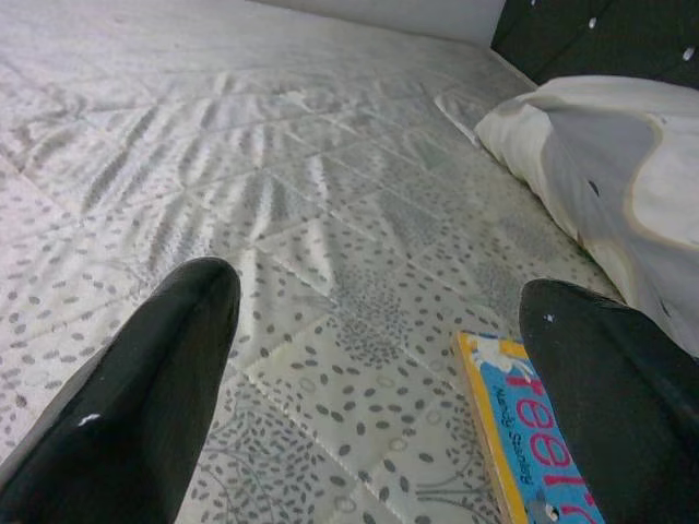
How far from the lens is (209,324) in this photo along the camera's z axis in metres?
0.082

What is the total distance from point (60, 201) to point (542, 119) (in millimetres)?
552

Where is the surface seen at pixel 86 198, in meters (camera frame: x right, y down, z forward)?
(-0.239, -0.056, 0.388)

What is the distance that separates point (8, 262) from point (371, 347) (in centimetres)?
27.0

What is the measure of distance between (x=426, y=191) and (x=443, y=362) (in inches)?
10.56

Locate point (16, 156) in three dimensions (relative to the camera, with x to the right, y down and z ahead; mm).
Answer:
(-323, -100, 416)

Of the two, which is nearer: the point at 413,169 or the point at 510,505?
the point at 510,505

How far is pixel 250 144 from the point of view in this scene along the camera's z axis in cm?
53.5

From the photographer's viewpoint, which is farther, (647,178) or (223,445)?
(647,178)

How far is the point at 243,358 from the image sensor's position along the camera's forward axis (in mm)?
295

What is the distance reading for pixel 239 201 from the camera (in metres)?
0.436

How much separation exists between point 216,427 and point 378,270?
7.85 inches

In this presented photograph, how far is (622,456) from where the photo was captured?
6.9 cm

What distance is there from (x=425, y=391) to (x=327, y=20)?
1.148 meters

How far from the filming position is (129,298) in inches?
12.32

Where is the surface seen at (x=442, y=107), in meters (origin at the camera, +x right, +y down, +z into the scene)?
(0.161, -0.288, 0.825)

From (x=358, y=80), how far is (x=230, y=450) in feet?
2.434

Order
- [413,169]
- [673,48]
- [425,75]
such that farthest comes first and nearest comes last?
[425,75] > [673,48] > [413,169]

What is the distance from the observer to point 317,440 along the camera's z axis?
263mm

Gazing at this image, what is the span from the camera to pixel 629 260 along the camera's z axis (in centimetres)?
41.4

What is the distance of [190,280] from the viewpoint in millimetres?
85

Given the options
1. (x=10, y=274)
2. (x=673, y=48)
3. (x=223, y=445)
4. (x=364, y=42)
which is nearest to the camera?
(x=223, y=445)

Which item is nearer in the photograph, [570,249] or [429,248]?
[429,248]
